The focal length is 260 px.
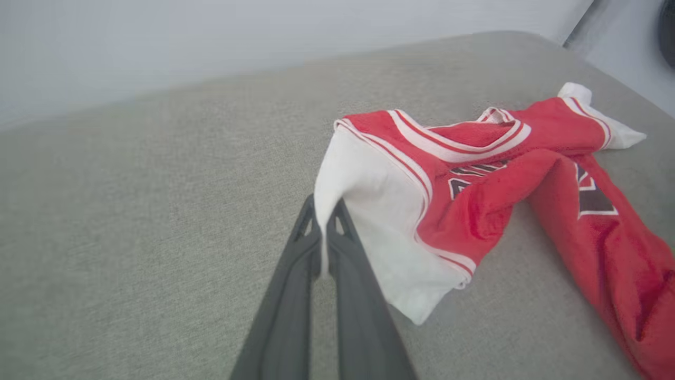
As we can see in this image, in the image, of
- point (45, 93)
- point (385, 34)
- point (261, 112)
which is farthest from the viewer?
point (385, 34)

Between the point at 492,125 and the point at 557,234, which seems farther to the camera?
the point at 492,125

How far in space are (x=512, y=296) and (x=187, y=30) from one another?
0.579 meters

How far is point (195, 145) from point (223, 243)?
11.9cm

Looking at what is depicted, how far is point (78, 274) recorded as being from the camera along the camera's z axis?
0.187 meters

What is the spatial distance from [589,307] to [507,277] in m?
0.072

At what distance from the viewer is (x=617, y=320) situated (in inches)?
6.90

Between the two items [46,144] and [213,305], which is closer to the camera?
[213,305]

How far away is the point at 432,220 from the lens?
8.31 inches

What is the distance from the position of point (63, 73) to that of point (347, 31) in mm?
520

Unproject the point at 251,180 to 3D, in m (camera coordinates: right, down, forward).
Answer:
(-0.077, -0.002, 0.240)

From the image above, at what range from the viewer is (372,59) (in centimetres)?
38.8

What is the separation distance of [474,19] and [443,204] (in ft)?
2.237

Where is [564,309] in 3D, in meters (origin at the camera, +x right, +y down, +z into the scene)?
(0.182, 0.101, 0.196)

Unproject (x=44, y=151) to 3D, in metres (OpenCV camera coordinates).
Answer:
(-0.314, -0.034, 0.264)

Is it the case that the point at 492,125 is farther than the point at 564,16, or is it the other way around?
the point at 564,16

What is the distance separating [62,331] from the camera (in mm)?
166

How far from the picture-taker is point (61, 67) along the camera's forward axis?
1.316 ft

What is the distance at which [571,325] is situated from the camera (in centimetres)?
19.1

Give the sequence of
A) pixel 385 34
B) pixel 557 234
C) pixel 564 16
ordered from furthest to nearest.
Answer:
pixel 564 16, pixel 385 34, pixel 557 234

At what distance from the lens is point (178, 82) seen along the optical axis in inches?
19.38

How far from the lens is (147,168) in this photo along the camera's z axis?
24.7cm

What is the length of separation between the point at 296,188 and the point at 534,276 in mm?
214
